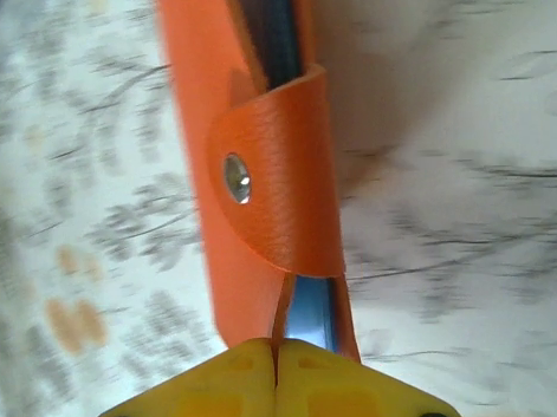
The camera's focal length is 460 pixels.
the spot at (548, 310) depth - 10.7 centimetres.
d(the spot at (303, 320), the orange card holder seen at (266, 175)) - 3.8 centimetres.
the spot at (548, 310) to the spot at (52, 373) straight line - 33.0 centimetres.
